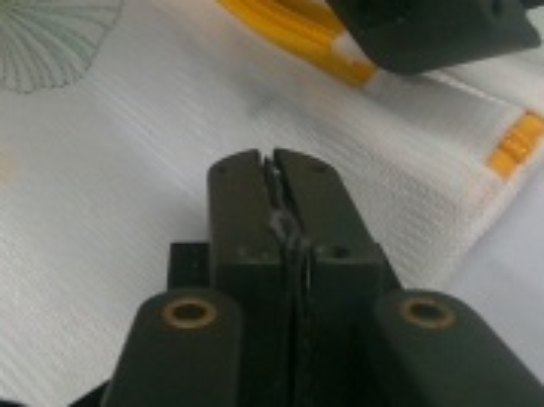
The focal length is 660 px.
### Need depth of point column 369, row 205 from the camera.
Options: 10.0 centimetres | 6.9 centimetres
10.0 centimetres

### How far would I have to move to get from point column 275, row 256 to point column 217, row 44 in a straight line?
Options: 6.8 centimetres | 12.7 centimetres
6.8 centimetres

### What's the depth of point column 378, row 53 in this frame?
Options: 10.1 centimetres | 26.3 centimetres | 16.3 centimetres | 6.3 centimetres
10.1 centimetres

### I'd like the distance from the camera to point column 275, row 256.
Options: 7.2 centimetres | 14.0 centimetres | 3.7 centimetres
7.2 centimetres

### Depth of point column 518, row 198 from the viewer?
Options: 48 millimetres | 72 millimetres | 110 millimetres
110 millimetres

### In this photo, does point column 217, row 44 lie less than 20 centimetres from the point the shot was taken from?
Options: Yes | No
Yes

